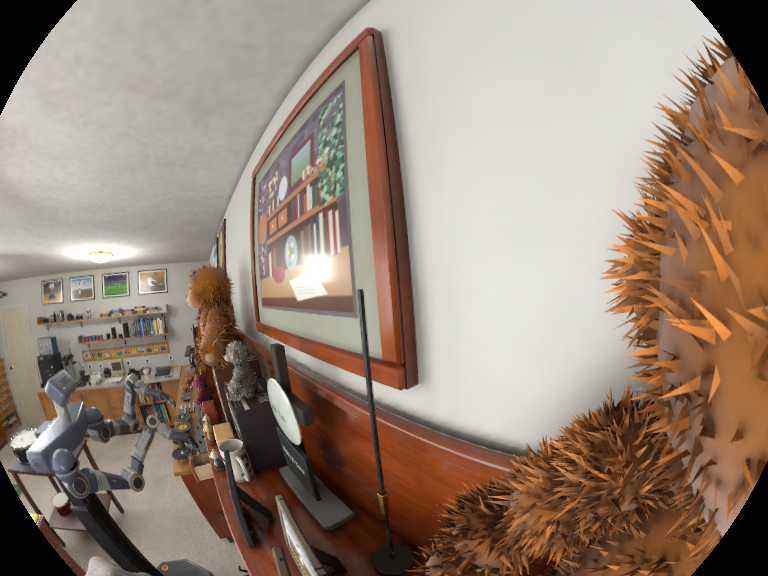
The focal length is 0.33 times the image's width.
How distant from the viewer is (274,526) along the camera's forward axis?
12.29 inches

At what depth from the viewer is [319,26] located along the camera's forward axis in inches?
13.64

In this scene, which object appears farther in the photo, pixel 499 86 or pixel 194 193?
pixel 194 193

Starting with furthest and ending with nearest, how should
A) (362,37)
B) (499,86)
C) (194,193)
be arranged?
1. (194,193)
2. (362,37)
3. (499,86)

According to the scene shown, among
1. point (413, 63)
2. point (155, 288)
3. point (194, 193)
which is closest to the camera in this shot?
point (413, 63)

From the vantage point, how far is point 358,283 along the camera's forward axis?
32.6 centimetres

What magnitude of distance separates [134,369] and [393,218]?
4472mm

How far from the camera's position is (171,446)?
1964 millimetres

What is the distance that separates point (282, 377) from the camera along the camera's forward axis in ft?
1.34

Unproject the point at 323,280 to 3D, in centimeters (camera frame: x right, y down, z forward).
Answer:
(-9.6, -1.2, 39.4)

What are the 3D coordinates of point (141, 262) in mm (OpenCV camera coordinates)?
(-3511, -369, 2464)

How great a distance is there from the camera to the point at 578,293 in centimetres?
15.6

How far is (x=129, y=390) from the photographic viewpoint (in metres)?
0.74

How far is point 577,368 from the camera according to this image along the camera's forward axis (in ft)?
0.51

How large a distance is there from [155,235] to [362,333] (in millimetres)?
2496

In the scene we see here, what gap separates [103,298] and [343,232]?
4.62 meters

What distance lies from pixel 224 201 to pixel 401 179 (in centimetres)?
153.6

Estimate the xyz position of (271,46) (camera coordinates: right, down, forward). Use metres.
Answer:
(-0.276, -0.593, 0.375)

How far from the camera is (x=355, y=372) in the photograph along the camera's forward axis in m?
0.33

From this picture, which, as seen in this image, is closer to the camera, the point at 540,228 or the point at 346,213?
the point at 540,228

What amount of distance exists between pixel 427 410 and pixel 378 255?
19.4cm

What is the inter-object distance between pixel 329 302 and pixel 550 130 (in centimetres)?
35.8

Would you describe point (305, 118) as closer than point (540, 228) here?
No
